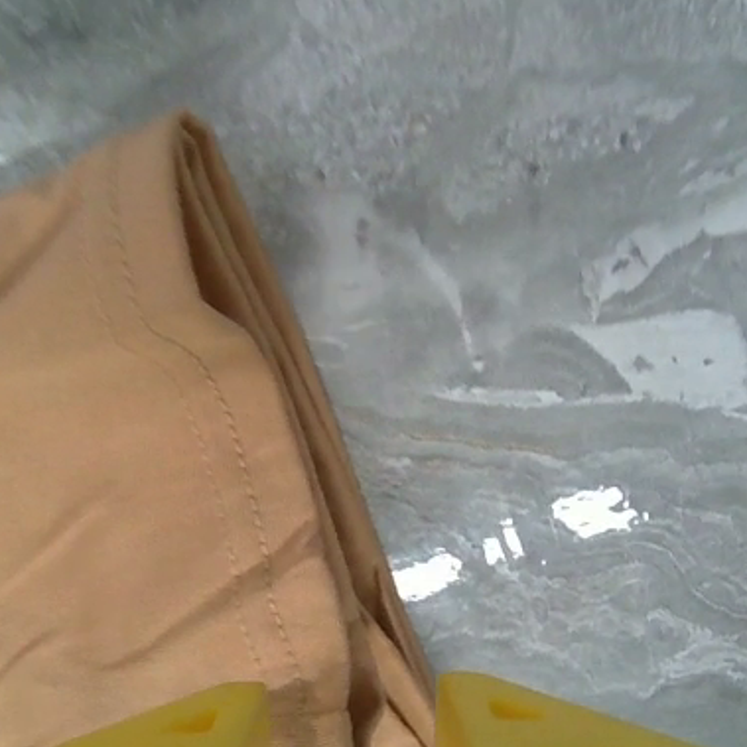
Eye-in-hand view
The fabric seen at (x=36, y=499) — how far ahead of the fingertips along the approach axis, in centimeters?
About 6.1cm, forward only.
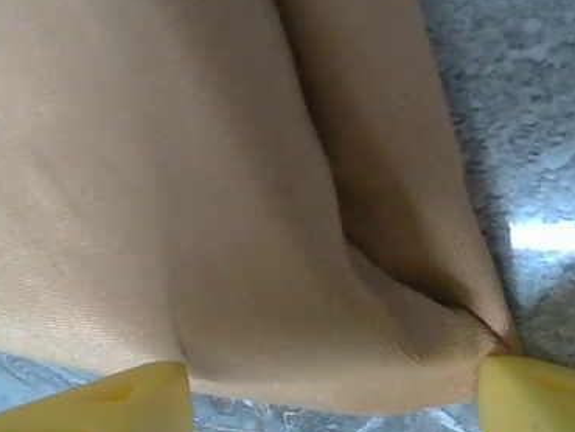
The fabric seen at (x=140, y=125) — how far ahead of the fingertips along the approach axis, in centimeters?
About 1.2cm, forward only.
